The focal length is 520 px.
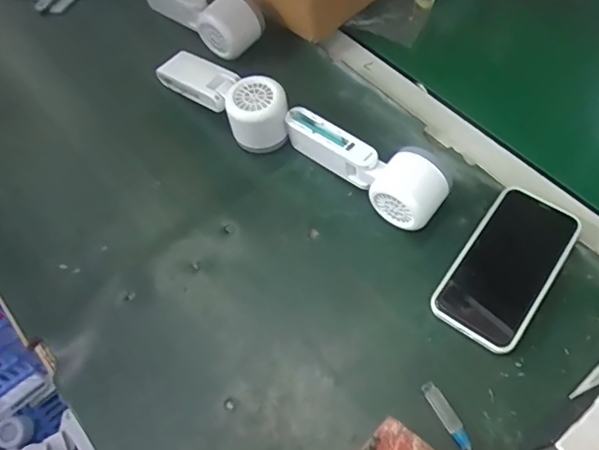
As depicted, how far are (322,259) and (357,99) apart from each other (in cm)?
19.6

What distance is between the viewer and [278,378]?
1.360 ft

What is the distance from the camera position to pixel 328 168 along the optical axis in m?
0.488

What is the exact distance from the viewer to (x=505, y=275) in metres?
0.429

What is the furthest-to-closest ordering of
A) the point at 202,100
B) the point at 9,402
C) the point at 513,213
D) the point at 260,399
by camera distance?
the point at 9,402, the point at 202,100, the point at 513,213, the point at 260,399

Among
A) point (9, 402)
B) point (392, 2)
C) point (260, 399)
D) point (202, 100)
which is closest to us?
point (260, 399)

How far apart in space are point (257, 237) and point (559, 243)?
26.4 cm

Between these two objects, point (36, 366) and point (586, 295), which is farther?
point (36, 366)

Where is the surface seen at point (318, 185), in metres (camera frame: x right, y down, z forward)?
(0.018, -0.038, 0.496)

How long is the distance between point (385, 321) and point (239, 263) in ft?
0.452

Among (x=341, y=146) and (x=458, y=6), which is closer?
(x=341, y=146)

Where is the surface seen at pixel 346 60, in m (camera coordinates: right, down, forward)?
(0.052, -0.182, 0.575)

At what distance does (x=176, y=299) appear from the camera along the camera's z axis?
45.8 cm

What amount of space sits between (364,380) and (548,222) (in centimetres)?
21.1

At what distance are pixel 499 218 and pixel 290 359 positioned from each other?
0.220 metres

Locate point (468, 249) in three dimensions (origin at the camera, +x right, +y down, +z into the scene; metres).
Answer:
(0.147, 0.022, 0.444)

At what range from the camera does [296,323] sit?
0.434 metres

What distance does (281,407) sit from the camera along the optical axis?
403mm

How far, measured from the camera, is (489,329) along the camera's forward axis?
1.357 ft

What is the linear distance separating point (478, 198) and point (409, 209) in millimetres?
83

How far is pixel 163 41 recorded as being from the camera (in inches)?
25.41

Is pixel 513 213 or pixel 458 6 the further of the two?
pixel 458 6

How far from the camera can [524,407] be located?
38.9 cm
